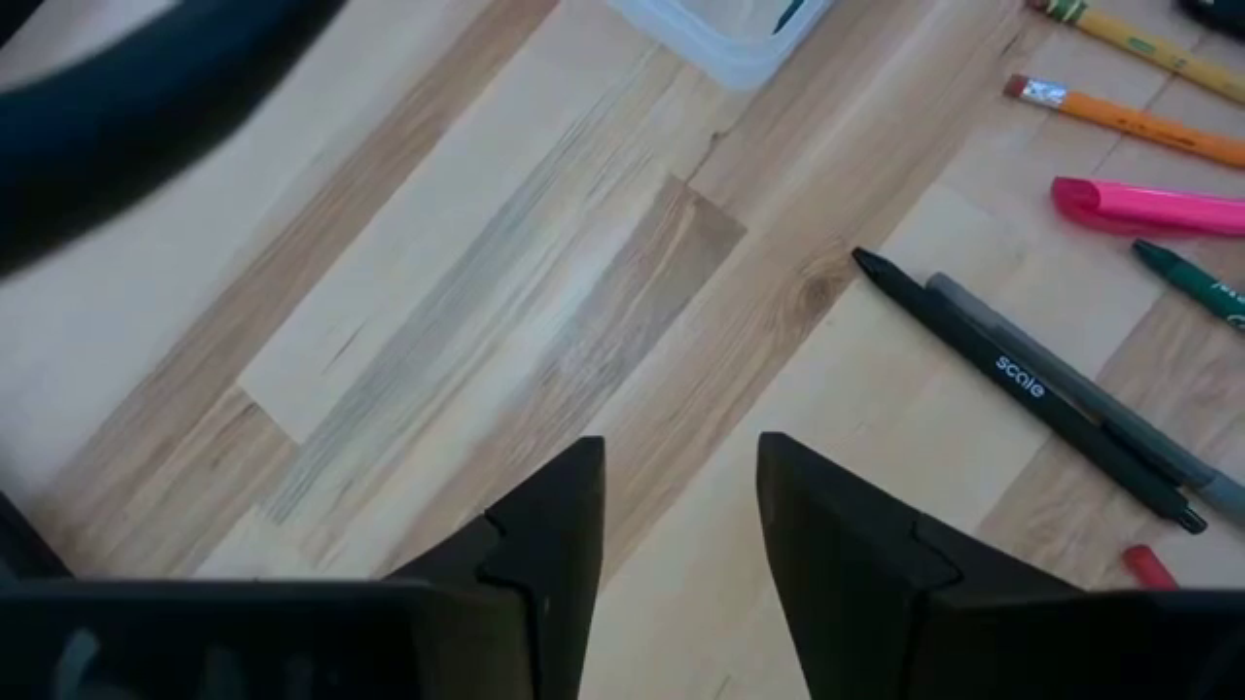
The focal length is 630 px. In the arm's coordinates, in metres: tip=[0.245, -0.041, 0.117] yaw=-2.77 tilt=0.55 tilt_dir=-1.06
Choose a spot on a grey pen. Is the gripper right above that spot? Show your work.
Grey pen: pixel (1125, 426)
Where the gripper would land: (686, 473)
Gap right in the image ≈ 0.153 m
Gap up in the image ≈ 0.015 m
Image right, in the arm's axes = (cos(yaw), sin(yaw)) = (cos(-2.77), sin(-2.77)) = (-0.932, -0.363)
Image up, in the arm's axes = (-sin(yaw), cos(yaw)) = (0.363, -0.932)
Move = gap right · image right + gap up · image up = 0.153 · (-0.932, -0.363) + 0.015 · (0.363, -0.932) = (-0.137, -0.070) m
New position = tip + move = (0.245, -0.041) + (-0.137, -0.070) = (0.108, -0.111) m
Distance to move = √((-0.137)² + (-0.070)²) = 0.154 m
Lined up (within 0.02 m)? 0.154 ≥ 0.02, so no
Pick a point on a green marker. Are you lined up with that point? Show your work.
Green marker: pixel (1177, 271)
Where the gripper would land: (686, 473)
Gap right in the image ≈ 0.176 m
Gap up in the image ≈ 0.069 m
Image right, in the arm's axes = (cos(yaw), sin(yaw)) = (cos(-2.77), sin(-2.77)) = (-0.932, -0.363)
Image up, in the arm's axes = (-sin(yaw), cos(yaw)) = (0.363, -0.932)
Move = gap right · image right + gap up · image up = 0.176 · (-0.932, -0.363) + 0.069 · (0.363, -0.932) = (-0.139, -0.128) m
New position = tip + move = (0.245, -0.041) + (-0.139, -0.128) = (0.106, -0.169) m
Distance to move = √((-0.139)² + (-0.128)²) = 0.189 m
Lined up (within 0.02 m)? 0.189 ≥ 0.02, so no
